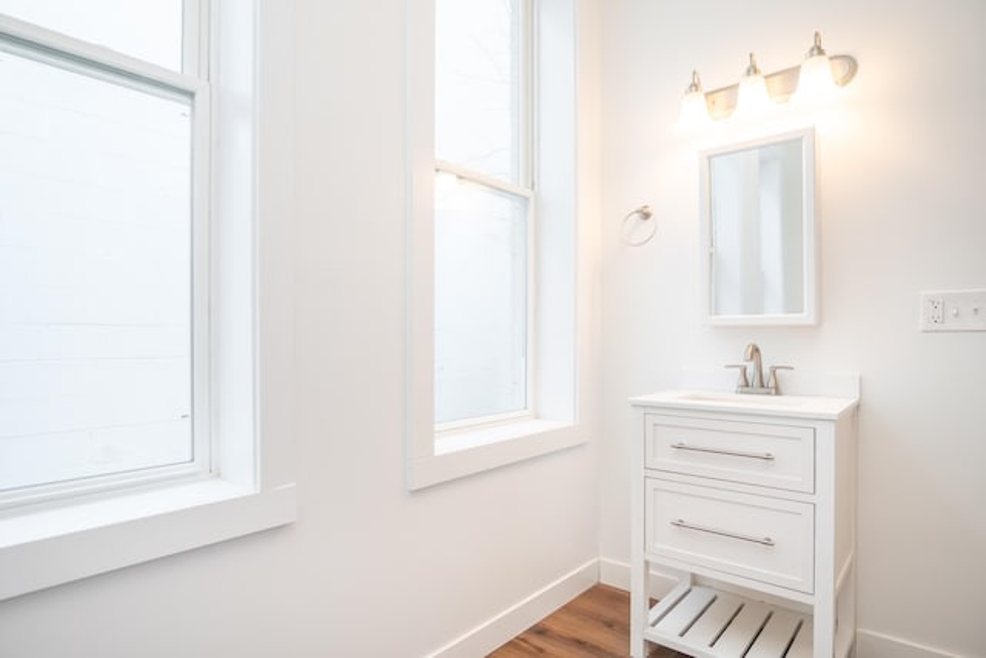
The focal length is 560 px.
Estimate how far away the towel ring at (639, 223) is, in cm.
221.7
